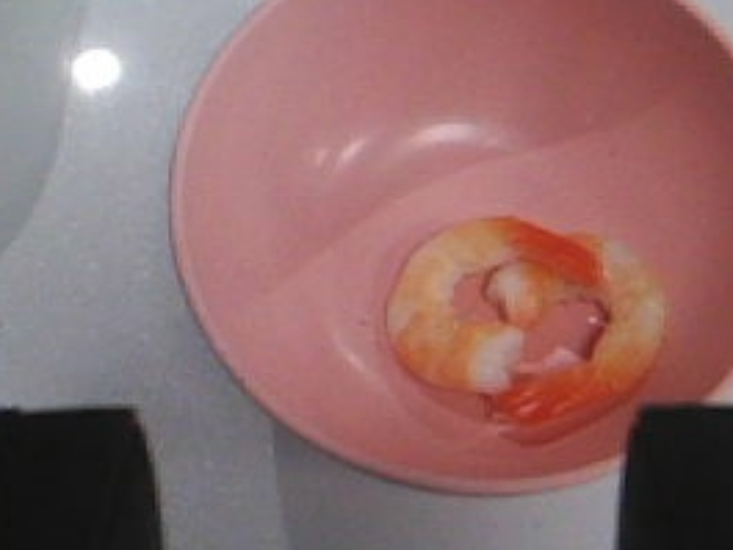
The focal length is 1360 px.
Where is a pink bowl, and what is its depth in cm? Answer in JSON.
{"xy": [435, 78], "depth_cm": 34.3}
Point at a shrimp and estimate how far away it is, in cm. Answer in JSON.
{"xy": [455, 352], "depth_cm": 32.2}
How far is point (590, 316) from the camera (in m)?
0.323
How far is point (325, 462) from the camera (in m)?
0.326
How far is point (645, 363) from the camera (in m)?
0.315
